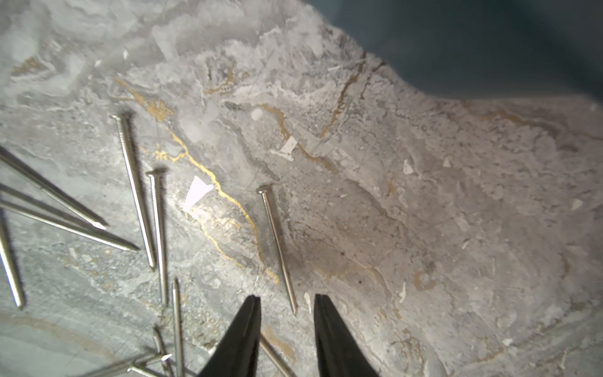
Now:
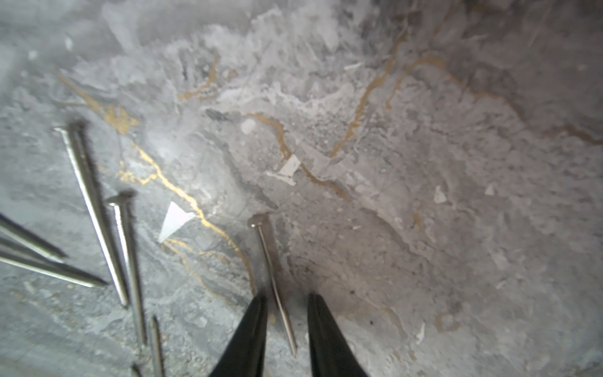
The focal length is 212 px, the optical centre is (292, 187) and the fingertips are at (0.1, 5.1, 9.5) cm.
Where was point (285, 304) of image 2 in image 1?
[287, 265]
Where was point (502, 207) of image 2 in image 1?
[458, 177]
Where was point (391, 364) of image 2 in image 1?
[380, 323]
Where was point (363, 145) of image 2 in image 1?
[345, 128]
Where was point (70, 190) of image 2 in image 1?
[116, 167]
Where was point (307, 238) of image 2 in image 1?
[303, 205]
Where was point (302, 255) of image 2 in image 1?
[300, 221]
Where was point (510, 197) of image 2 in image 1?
[463, 168]
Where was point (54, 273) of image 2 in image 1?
[96, 238]
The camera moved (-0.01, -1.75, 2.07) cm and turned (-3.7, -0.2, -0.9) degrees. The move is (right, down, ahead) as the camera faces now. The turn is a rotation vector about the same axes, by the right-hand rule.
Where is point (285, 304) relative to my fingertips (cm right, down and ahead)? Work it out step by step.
Same point in image 1: (287, 265)
Lens distortion: small
With the camera's turn undone = (287, 265) rotated by (3.7, 0.2, 0.9) degrees = (287, 250)
Disparity in y = 250 - 304 = -54 px
Pixels from centre = 250 - 187 = 63 px
Depth = (focal length · move down - pixels from centre · move ahead) / disparity = (212 · (-1.75) - 63 · 2.07) / (-54) = (-371 - 130.41) / (-54) = -501.41 / (-54) = 9.3 cm
Right of the camera ≈ -0.3 cm
Down from the camera ≈ 4.8 cm
From the fingertips = (right, down, depth) - fingertips = (-0.3, 4.8, 9.3) - (0.1, 5.1, 9.5) = (-0.4, -0.3, -0.2) cm
Between the fingers? yes
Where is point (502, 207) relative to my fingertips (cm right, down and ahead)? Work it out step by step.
Same point in image 1: (458, 177)
Lens distortion: small
With the camera's turn undone = (458, 177) rotated by (3.7, 0.2, 0.9) degrees = (460, 166)
Disparity in x = 460 - 502 = -42 px
Pixels from centre = 460 - 292 = 168 px
Depth = (focal length · move right - pixels from centre · move ahead) / disparity = (212 · (-0.01) - 168 · 2.07) / (-42) = (-2.12 - 347.76) / (-42) = -349.88 / (-42) = 8.3 cm
Right of the camera = (x - centre x) · depth / focal length = (502 - 292) · 8.3 / 212 = 8.2 cm
Down from the camera = (y - centre y) · depth / focal length = (207 - 187) · 8.3 / 212 = 0.8 cm
From the fingertips = (right, down, depth) - fingertips = (8.2, 0.8, 8.3) - (0.1, 5.1, 9.5) = (8.1, -4.3, -1.2) cm
Between the fingers? no
